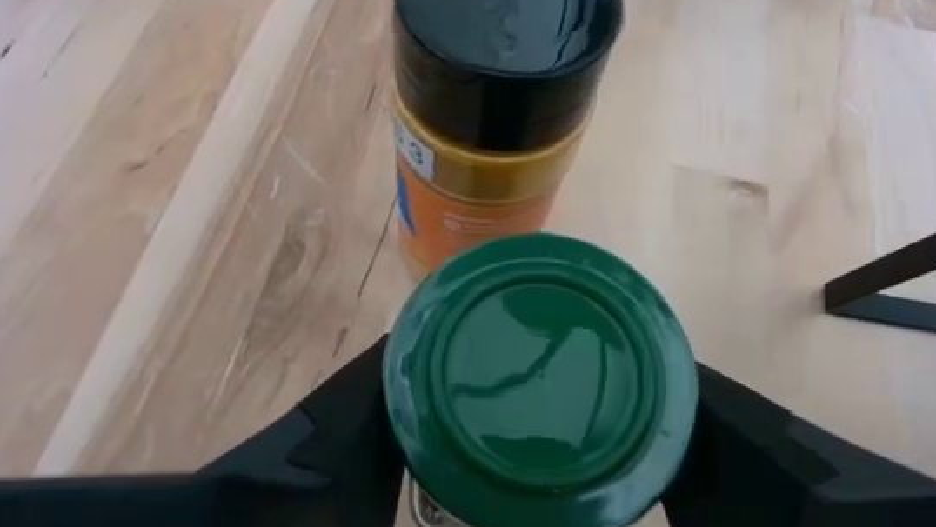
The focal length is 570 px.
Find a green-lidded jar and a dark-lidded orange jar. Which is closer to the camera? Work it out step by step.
Green-lidded jar: at (538, 374), depth ≈ 7.8 cm
Dark-lidded orange jar: at (508, 13), depth ≈ 10.3 cm
Comparison: 7.8 < 10.3
Closer to the camera: green-lidded jar
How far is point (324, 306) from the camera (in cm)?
19.2
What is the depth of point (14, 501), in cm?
3.5
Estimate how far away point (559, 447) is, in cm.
7.4
